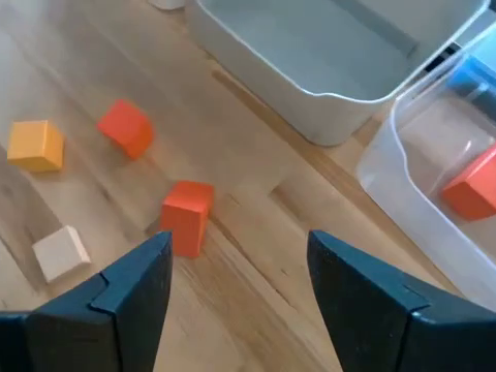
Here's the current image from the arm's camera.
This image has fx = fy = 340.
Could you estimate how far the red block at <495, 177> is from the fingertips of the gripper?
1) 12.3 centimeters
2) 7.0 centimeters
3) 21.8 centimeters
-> 3) 21.8 centimeters
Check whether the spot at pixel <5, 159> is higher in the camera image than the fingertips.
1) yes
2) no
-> 1) yes
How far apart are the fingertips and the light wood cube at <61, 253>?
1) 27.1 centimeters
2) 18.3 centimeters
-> 2) 18.3 centimeters
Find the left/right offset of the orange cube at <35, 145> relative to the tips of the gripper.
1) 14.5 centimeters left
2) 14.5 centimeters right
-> 1) 14.5 centimeters left
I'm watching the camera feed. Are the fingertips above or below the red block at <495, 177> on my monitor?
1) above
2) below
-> 2) below
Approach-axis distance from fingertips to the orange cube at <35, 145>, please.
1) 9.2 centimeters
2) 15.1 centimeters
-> 2) 15.1 centimeters
